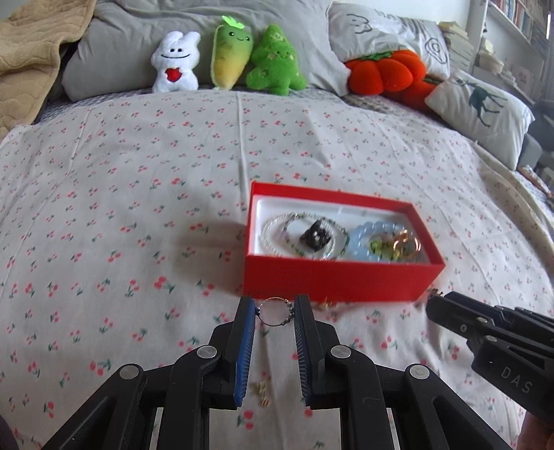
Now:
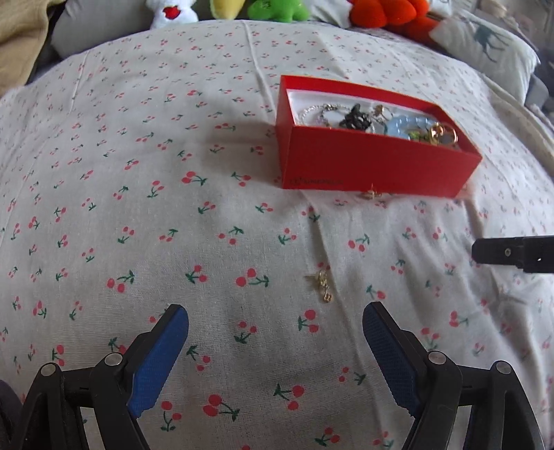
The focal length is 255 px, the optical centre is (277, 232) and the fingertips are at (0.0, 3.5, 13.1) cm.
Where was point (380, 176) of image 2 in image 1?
[333, 291]
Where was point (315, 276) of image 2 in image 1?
[256, 384]
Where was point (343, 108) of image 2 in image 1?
[310, 216]
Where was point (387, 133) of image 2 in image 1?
[348, 245]
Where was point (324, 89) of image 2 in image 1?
[294, 195]
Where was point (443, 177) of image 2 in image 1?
[401, 286]
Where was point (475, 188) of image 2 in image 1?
[441, 286]
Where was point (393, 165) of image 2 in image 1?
[346, 282]
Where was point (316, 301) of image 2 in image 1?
[255, 405]
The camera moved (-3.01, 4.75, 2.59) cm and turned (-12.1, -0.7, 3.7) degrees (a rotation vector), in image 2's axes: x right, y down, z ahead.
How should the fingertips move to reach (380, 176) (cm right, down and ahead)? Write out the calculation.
Match in image 1: (333, 291)
Lens distortion: too large to triangulate
Depth by eye ~ 19.1 cm
Right of the camera ~ 8.3 cm
Down from the camera ~ -4.5 cm
Offset = (right, down, depth) - fingertips = (8.3, -4.5, 19.1) - (0.0, 3.5, 13.1) = (8.3, -8.0, 6.0) cm
Between the fingers? no
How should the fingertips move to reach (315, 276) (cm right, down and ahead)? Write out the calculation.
Match in image 1: (256, 384)
Lens distortion: noticeable, but triangulation still works here
Corrected for the turn = (256, 384) rotated by (12.1, 0.7, -3.7) degrees = (268, 319)
Disparity in x = 268 - 315 = -47 px
Pixels from centre = 268 - 277 = -9 px
Depth = (focal length * move right - pixels from centre * move ahead) / disparity = (255 * (-3.01) - (-9) * 2.59) / (-47) = (-767.55 - (-23.31)) / (-47) = -744.24 / (-47) = 15.8 cm
Right of the camera = (x - centre x) * depth / focal length = (315 - 277) * 15.8 / 255 = 2.4 cm
Down from the camera = (y - centre y) * depth / focal length = (276 - 232) * 15.8 / 255 = 2.7 cm
Offset = (right, down, depth) - fingertips = (2.4, 2.7, 15.8) - (0.0, 3.5, 13.1) = (2.4, -0.8, 2.7) cm
Between the fingers? no
